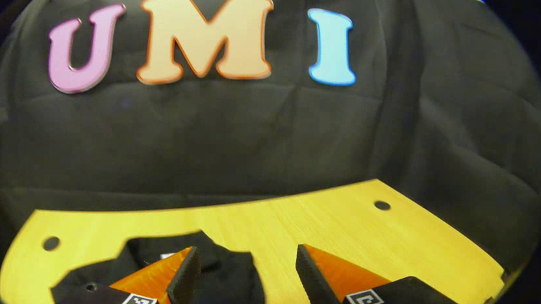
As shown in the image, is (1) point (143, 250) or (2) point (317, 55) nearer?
(1) point (143, 250)

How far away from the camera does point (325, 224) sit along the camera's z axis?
435mm

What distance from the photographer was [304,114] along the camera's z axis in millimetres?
591

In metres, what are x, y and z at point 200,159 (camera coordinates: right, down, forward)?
(-0.188, 0.022, 0.530)

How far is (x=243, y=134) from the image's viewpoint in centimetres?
54.9

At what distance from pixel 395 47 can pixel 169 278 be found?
1.033 m

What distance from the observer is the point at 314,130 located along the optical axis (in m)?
0.618

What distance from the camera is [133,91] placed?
1.379ft

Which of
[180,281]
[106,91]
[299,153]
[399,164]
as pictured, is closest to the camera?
[180,281]

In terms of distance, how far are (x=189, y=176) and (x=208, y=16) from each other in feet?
1.654

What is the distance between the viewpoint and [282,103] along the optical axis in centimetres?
56.0

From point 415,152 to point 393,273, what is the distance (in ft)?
2.371

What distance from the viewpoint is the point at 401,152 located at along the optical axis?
0.820m

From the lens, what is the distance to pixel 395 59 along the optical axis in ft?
2.220

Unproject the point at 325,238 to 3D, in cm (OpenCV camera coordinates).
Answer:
(11.9, 20.1, 38.2)

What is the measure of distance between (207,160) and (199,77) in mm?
253

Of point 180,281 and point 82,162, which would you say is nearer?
point 180,281
